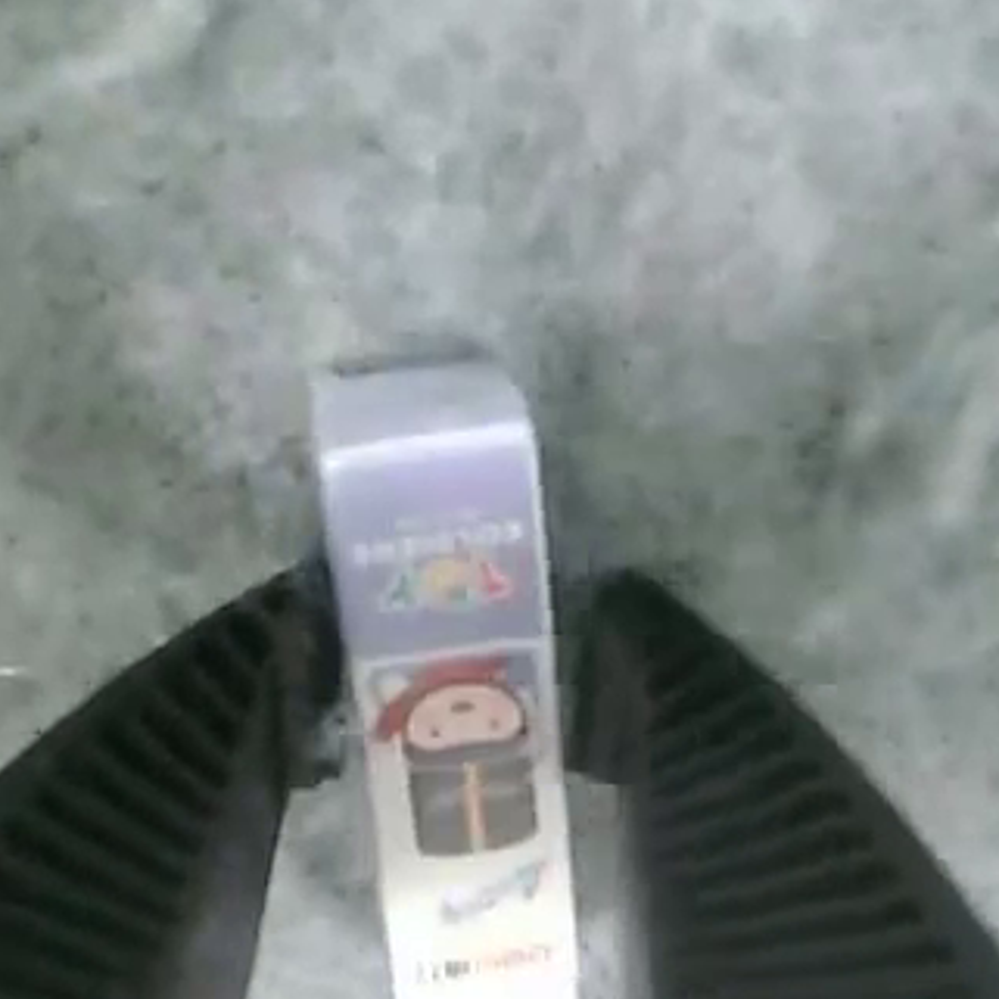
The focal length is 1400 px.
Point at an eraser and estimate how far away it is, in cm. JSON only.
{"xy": [434, 543], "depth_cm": 11.2}
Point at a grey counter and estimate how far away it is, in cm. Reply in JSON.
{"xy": [938, 14], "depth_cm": 10.7}
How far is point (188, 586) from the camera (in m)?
0.121
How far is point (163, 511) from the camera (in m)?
0.118
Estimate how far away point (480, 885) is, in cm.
12.4
